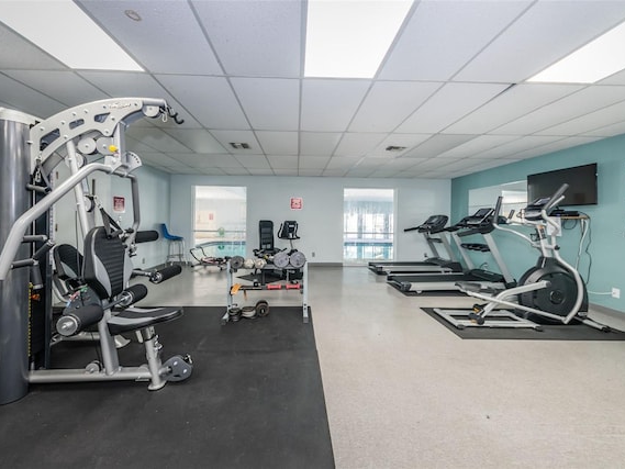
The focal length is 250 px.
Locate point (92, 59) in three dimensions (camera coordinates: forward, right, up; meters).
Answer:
(1.89, -1.74, 1.37)

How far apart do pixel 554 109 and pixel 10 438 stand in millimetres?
4964

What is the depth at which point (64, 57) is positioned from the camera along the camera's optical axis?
1.86 m

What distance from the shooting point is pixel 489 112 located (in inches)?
110

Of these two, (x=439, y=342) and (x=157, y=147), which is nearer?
(x=439, y=342)

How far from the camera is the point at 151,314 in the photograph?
1.66 meters

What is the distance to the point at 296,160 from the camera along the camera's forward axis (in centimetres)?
497

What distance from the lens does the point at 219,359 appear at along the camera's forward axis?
6.79ft

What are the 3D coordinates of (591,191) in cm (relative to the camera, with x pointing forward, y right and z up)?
(358, 387, 60)

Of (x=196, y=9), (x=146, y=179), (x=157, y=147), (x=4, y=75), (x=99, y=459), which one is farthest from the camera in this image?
(x=146, y=179)

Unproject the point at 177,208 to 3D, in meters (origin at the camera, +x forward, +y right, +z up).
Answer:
(6.55, -3.67, 0.71)

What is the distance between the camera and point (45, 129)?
156cm

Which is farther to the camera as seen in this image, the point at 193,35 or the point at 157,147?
the point at 157,147

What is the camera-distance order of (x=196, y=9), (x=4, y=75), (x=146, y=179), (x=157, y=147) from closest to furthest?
(x=196, y=9)
(x=4, y=75)
(x=157, y=147)
(x=146, y=179)

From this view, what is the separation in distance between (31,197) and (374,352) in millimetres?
2891

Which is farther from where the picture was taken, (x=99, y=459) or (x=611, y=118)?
(x=611, y=118)

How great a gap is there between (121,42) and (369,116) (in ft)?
7.67

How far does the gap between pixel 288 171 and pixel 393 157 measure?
2.53 meters

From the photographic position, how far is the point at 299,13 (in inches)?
58.1

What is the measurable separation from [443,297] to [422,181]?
376 centimetres

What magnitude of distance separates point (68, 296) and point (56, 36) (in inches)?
83.4

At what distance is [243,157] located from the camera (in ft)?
15.5

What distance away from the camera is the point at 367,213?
7.61 meters
